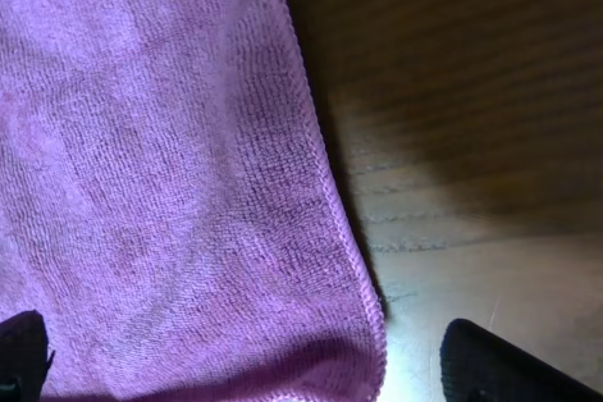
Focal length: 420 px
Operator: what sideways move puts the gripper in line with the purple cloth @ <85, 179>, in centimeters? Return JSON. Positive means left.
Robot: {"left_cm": 6.3}
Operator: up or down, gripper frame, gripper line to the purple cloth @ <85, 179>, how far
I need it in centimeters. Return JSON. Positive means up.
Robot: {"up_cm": 0.9}
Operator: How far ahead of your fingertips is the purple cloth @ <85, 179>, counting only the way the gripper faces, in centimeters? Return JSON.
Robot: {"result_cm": 8.0}
